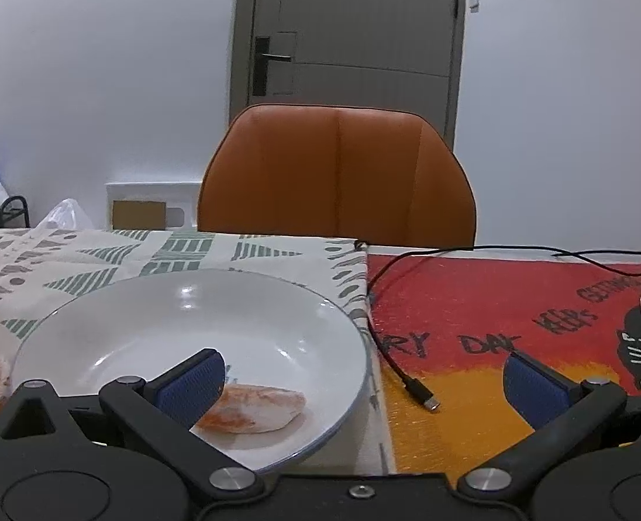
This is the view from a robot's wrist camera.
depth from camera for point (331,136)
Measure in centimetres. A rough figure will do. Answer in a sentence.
In this image, the depth of point (331,136) is roughly 78 cm.
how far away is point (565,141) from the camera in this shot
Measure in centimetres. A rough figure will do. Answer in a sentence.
Seen from the camera, point (565,141) lies at a depth of 88 cm.
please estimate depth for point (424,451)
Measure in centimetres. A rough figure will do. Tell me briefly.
From the lens, point (424,451) is about 22 cm away.
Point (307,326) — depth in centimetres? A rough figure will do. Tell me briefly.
Point (307,326) lies at roughly 28 cm from the camera.
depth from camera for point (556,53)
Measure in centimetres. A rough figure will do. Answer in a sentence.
From the look of it, point (556,53) is 87 cm from the camera.
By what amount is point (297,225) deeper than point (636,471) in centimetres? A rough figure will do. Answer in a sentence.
How much farther point (297,225) is than point (636,471) from the camera: 72 cm.
